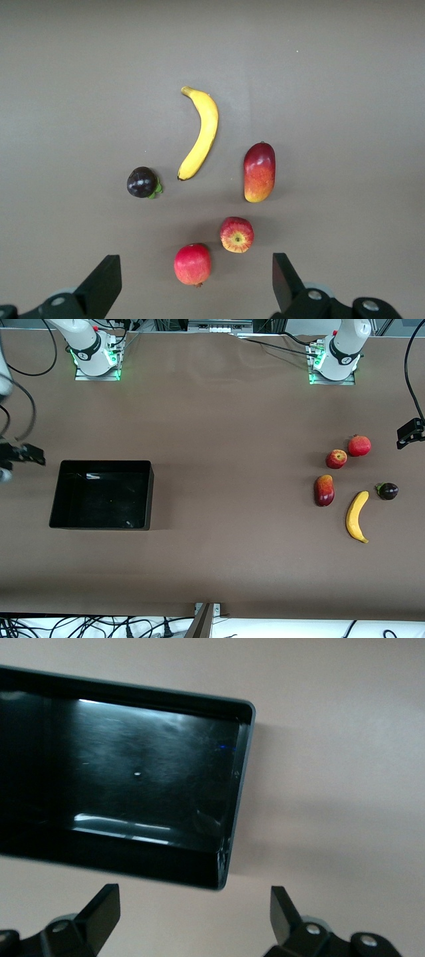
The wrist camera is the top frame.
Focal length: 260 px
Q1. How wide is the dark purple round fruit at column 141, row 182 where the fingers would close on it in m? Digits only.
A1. 0.058

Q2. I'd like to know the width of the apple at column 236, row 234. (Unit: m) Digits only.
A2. 0.066

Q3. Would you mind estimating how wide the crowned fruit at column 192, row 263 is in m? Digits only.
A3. 0.074

